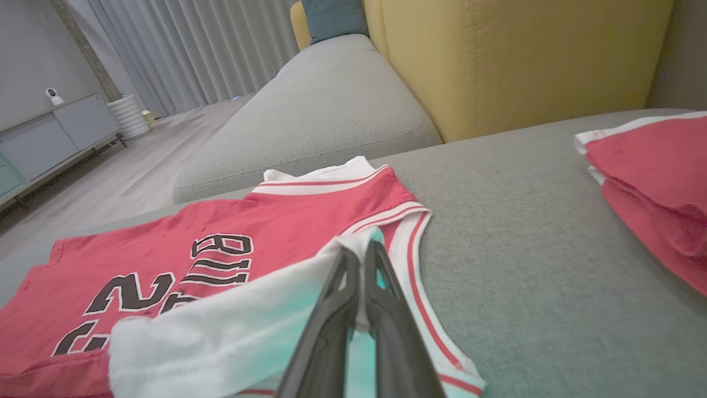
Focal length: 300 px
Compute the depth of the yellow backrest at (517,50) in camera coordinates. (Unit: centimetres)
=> Approximately 42.6 centimetres.
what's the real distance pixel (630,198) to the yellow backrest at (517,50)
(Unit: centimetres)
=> Approximately 32.4 centimetres.
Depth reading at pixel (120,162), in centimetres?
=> Approximately 241.7 centimetres.
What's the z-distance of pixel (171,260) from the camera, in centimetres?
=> Approximately 27.2 centimetres.
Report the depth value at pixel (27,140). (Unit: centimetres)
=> Approximately 197.0 centimetres.
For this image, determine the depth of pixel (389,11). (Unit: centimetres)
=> Approximately 108.9 centimetres.
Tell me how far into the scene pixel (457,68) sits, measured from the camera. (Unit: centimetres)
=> Approximately 48.4 centimetres.
